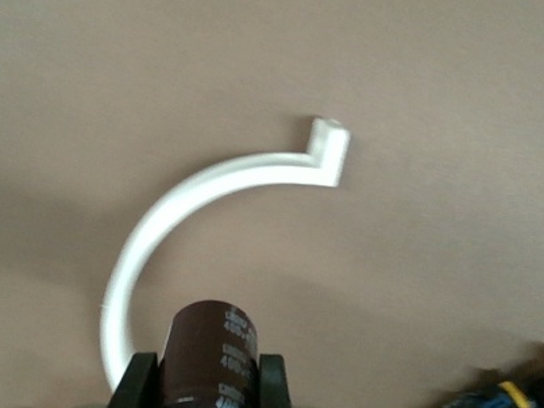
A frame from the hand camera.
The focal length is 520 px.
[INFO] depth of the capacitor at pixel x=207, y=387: 13 cm
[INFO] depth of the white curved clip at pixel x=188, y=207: 22 cm
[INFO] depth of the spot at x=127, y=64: 22 cm
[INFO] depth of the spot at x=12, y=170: 23 cm
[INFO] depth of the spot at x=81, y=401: 25 cm
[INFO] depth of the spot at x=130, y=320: 25 cm
